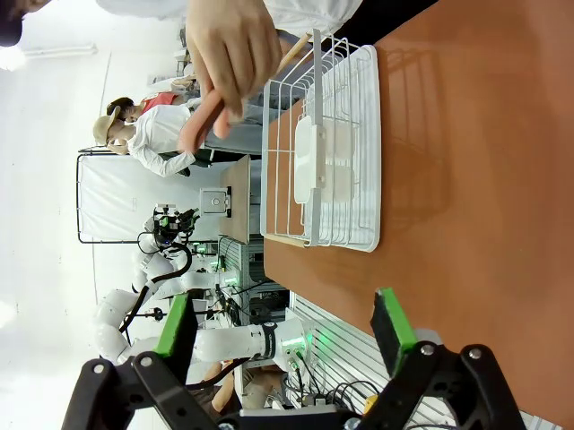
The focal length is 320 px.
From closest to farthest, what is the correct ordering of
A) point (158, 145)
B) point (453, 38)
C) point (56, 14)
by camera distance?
point (453, 38)
point (158, 145)
point (56, 14)

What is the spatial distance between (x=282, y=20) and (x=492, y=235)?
654mm

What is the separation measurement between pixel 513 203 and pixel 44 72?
5.236m

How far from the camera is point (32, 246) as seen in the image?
10.906 ft

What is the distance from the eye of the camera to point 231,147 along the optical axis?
196.7 cm

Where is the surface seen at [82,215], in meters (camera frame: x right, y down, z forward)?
(-2.293, -0.063, 3.148)

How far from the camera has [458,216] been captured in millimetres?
416

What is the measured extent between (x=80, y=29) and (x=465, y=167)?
522.5 centimetres

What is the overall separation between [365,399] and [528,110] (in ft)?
2.432

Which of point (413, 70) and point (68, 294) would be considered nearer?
point (413, 70)

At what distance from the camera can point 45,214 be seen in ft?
11.188

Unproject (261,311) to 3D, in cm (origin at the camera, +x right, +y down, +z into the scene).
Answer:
(-19.4, 67.2, 236.6)

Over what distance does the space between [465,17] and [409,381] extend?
1.661ft

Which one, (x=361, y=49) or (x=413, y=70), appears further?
(x=361, y=49)

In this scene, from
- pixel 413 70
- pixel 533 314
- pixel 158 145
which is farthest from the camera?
pixel 158 145

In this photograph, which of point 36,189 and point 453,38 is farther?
point 36,189

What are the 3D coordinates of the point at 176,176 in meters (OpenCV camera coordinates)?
(-1.222, -0.486, 3.429)

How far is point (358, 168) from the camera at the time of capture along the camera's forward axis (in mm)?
602

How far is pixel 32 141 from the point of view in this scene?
3338mm

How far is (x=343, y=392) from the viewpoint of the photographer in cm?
82.2

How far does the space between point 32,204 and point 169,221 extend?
11.933 feet

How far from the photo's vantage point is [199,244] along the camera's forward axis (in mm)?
3659

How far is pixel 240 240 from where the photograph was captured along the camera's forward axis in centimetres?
226.7
